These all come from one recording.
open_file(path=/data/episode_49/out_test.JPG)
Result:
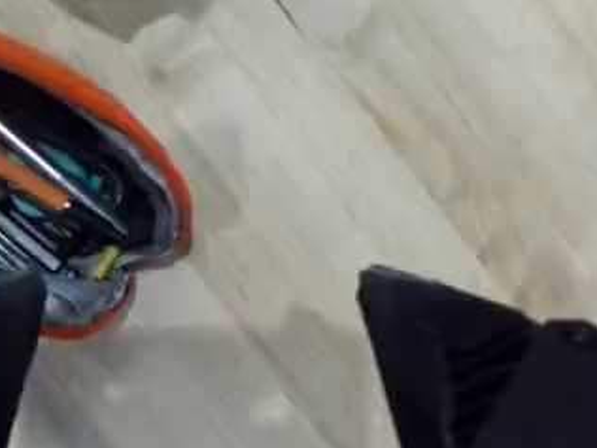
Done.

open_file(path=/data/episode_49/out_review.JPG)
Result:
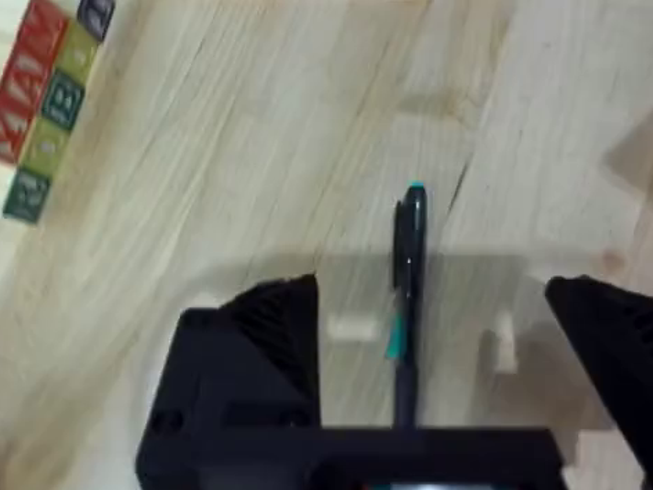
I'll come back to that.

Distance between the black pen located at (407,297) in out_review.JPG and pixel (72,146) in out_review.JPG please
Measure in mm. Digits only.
217
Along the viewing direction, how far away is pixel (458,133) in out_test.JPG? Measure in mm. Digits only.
429
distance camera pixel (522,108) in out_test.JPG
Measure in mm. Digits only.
442
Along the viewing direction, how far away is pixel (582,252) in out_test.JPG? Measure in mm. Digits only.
444
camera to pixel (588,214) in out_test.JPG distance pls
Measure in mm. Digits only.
447
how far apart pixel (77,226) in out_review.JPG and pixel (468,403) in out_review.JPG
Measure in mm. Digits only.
237
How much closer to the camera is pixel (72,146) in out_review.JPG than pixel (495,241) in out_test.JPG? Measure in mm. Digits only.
127
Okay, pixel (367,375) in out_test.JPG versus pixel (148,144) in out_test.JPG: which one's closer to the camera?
pixel (148,144) in out_test.JPG
